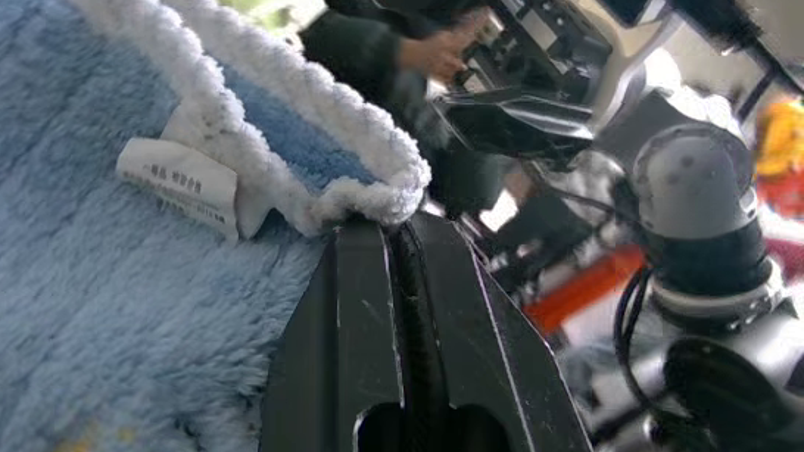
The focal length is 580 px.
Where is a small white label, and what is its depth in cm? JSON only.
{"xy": [180, 174], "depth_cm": 10.0}
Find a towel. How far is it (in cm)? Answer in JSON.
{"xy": [69, 342], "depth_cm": 9.2}
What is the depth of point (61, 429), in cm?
8.4
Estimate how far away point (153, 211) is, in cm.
10.5
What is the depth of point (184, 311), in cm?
9.2
